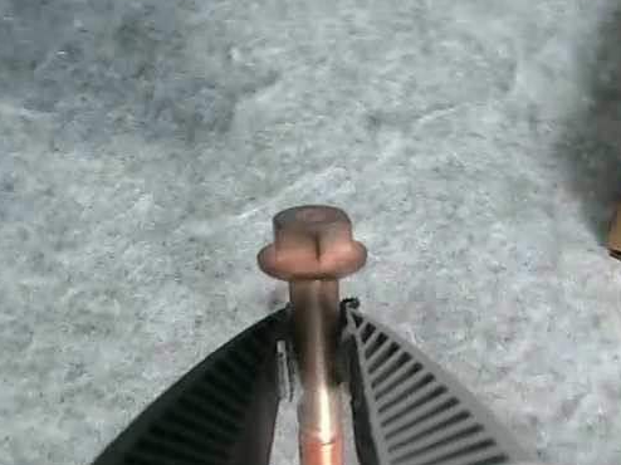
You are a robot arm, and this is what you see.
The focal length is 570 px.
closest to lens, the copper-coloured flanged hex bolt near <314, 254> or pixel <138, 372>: the copper-coloured flanged hex bolt near <314, 254>
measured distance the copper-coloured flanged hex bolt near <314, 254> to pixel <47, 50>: 11.6 cm
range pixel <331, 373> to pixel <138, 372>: 9.9 cm
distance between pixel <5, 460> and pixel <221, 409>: 13.9 cm
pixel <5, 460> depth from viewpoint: 19.7 cm
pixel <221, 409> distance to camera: 10.0 cm
